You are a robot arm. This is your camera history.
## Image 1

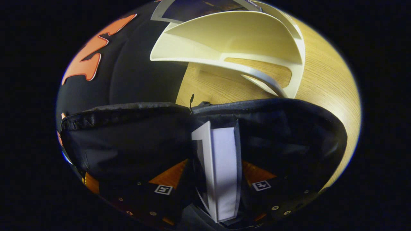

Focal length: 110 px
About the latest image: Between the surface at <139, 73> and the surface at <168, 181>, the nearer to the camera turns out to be the surface at <168, 181>.
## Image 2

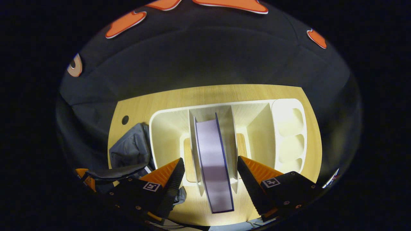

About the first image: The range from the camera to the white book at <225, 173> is 73 millimeters.
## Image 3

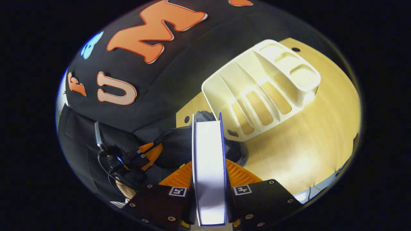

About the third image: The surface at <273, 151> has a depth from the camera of 274 millimeters.
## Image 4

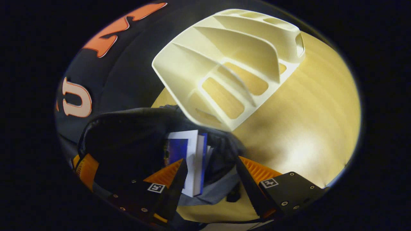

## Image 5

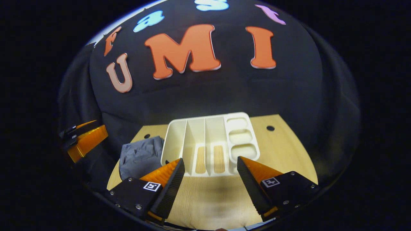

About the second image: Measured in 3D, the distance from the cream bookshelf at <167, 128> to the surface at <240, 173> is 209 millimeters.
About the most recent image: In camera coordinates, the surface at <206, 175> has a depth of 359 millimeters.
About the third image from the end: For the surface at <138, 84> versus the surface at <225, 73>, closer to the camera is the surface at <225, 73>.
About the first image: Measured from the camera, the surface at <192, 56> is 206 millimeters away.
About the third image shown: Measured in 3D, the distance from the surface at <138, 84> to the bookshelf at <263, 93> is 611 millimeters.
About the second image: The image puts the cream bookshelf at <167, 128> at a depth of 254 millimeters.
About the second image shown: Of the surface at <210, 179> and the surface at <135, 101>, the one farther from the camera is the surface at <135, 101>.
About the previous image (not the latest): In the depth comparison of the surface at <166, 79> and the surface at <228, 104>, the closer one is the surface at <166, 79>.
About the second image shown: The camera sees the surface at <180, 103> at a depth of 410 millimeters.
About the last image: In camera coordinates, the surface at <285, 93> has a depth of 477 millimeters.
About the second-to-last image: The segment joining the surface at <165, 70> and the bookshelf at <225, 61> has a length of 190 millimeters.
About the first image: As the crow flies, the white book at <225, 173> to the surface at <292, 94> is 165 millimeters.
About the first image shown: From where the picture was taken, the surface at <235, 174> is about 75 millimeters away.
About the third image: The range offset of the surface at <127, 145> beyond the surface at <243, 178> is 714 millimeters.
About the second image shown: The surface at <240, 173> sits 124 millimeters from the camera.
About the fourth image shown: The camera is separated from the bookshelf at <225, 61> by 283 millimeters.
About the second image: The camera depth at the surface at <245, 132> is 326 millimeters.
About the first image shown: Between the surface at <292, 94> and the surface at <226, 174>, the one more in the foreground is the surface at <226, 174>.
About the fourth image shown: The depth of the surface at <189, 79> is 300 millimeters.
